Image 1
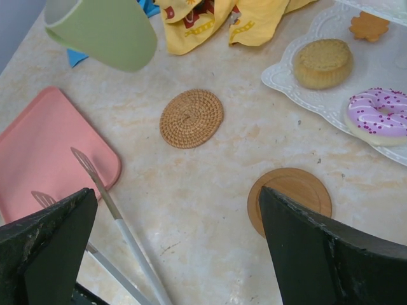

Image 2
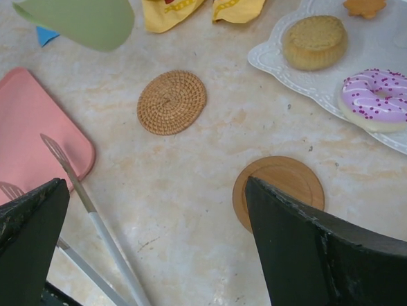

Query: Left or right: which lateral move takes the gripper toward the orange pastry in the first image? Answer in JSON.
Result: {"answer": "right"}
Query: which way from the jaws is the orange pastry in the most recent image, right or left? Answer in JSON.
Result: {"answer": "right"}
